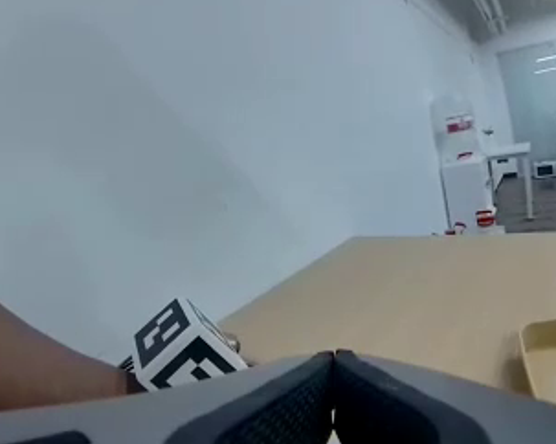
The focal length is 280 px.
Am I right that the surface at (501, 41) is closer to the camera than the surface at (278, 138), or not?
No.

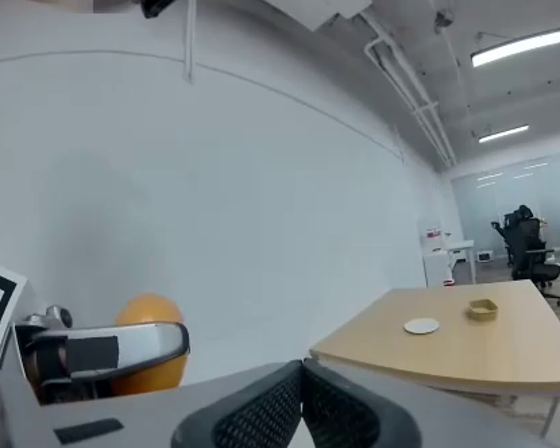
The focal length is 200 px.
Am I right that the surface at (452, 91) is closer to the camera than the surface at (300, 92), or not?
No.

